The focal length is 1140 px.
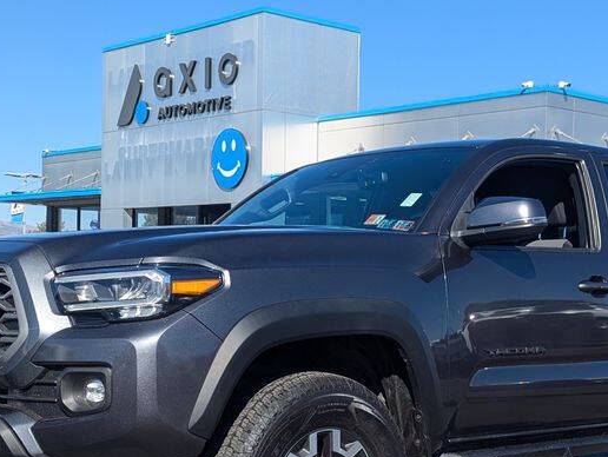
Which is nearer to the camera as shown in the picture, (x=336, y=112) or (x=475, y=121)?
(x=475, y=121)

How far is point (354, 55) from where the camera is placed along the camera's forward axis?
30352 millimetres

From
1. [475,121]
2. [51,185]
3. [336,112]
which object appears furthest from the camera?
[51,185]

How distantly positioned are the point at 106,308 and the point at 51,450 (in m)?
0.54

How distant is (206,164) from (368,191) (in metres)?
25.2

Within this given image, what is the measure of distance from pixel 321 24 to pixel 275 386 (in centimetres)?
2590

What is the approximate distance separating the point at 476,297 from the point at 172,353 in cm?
150

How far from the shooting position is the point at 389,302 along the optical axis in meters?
4.66

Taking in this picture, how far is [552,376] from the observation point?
17.1ft

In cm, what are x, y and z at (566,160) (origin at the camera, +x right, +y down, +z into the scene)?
(136, -35, 584)

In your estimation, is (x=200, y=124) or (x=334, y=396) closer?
(x=334, y=396)

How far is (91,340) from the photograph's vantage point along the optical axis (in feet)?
13.7

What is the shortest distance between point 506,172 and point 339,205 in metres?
0.85

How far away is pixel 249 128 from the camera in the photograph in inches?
1140

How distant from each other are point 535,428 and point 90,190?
32.4m

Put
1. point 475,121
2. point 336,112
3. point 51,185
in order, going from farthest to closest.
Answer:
1. point 51,185
2. point 336,112
3. point 475,121

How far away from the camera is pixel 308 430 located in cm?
439

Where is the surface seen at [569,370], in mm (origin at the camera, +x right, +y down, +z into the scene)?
(1258, 672, 5302)

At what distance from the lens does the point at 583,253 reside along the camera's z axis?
18.2ft

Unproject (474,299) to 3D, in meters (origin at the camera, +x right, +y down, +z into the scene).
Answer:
(0.75, 0.31, 4.97)

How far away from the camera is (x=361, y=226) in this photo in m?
5.33

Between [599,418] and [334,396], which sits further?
[599,418]

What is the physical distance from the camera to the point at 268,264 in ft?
14.6
